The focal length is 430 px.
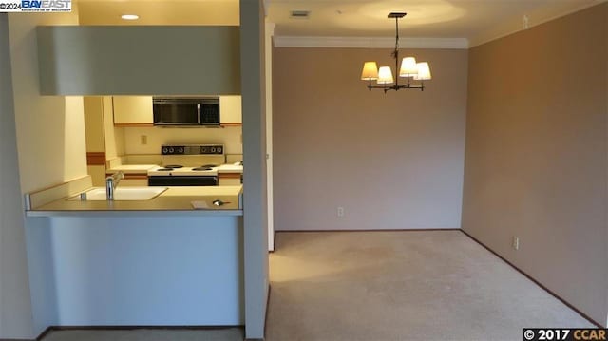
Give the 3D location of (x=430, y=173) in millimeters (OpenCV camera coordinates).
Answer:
(1637, 37, 5547)

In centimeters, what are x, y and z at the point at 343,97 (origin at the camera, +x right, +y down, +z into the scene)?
(49, -91, 536)

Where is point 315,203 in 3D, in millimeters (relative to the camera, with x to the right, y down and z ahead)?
(153, 429, 5547)

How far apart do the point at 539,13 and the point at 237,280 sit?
339 cm

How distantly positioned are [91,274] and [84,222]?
1.21 ft

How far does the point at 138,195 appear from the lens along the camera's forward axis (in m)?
3.40

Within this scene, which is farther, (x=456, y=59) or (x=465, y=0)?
(x=456, y=59)

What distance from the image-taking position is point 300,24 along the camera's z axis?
4379mm

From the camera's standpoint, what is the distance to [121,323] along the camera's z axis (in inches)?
120

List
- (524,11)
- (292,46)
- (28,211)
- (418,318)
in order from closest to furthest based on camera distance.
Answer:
(28,211) < (418,318) < (524,11) < (292,46)

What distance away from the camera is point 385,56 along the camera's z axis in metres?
5.29

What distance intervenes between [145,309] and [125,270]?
1.03 feet

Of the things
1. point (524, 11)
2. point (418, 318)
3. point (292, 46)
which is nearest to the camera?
point (418, 318)

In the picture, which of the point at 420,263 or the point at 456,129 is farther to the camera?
the point at 456,129

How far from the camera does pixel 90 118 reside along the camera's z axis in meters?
4.82

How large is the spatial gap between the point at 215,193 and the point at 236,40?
1.23m

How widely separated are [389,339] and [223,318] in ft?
3.83

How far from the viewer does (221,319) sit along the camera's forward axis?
3049mm

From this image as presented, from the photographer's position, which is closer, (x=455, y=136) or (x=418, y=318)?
(x=418, y=318)

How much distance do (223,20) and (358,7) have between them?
3.80 ft

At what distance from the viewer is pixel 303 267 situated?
4.34 meters

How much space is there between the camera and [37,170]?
284 centimetres

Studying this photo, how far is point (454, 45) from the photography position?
5309mm
